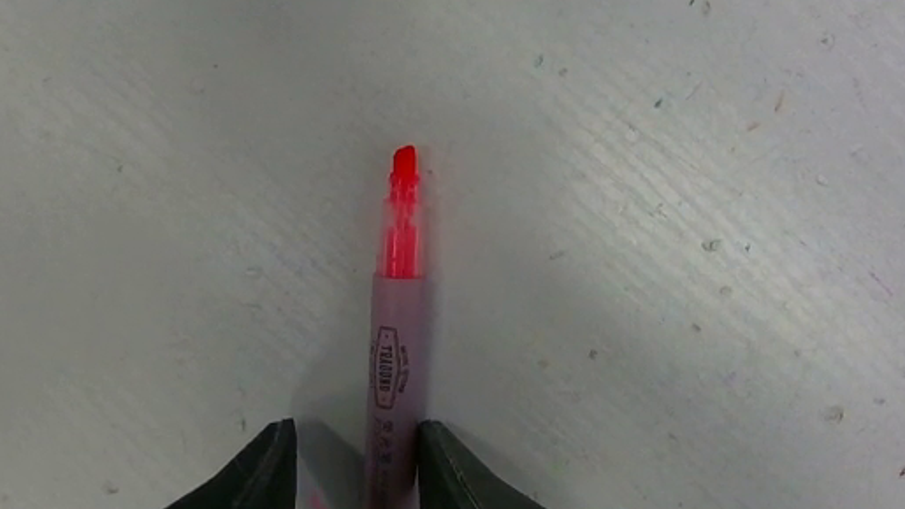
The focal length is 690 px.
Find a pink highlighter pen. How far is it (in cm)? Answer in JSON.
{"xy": [396, 376], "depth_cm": 14.3}
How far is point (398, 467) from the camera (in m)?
0.147
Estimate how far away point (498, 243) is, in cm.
14.1
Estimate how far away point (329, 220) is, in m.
0.146
